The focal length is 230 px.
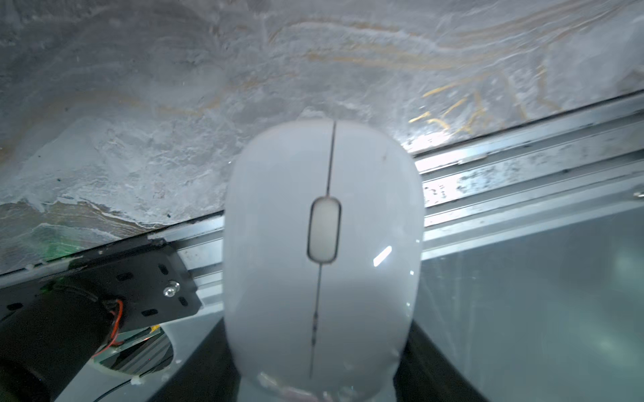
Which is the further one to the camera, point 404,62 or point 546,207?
point 546,207

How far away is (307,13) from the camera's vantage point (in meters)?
0.139

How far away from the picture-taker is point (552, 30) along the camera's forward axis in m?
0.144

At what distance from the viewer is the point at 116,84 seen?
5.93 inches

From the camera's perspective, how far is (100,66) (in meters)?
0.147

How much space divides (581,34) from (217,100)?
243 mm

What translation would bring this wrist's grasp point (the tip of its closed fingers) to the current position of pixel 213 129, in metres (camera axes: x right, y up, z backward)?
(-0.076, 0.092, -0.067)

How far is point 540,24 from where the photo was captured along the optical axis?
0.143 m

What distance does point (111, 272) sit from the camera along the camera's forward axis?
19.0cm

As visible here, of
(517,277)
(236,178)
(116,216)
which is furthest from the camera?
(517,277)

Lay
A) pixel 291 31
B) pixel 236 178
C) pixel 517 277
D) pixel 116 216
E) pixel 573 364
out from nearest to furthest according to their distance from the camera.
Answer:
pixel 236 178
pixel 291 31
pixel 116 216
pixel 517 277
pixel 573 364

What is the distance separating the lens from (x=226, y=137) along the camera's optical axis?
0.539 feet

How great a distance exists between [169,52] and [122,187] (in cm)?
10.3

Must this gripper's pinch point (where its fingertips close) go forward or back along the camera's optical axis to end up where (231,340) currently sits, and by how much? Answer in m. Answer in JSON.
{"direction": "back", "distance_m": 0.023}

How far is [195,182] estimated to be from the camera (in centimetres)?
17.6

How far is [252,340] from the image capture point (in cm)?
7.0

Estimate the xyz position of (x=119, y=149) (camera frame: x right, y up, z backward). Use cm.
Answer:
(-14.6, 2.9, -16.6)

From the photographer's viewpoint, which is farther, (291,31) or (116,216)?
(116,216)

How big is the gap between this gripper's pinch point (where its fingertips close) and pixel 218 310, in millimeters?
162

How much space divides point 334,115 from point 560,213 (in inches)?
8.08

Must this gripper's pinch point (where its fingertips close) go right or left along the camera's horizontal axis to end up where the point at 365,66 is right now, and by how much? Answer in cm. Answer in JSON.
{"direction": "right", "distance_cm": 3.1}

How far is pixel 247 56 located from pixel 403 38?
101 mm

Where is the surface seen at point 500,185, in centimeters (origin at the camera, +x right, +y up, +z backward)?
(14.7, 0.5, -18.1)

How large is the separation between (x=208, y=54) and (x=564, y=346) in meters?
0.423

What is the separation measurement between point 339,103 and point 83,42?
167 mm

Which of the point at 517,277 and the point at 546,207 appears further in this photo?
the point at 517,277

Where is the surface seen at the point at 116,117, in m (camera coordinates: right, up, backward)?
(-0.141, 0.049, -0.158)
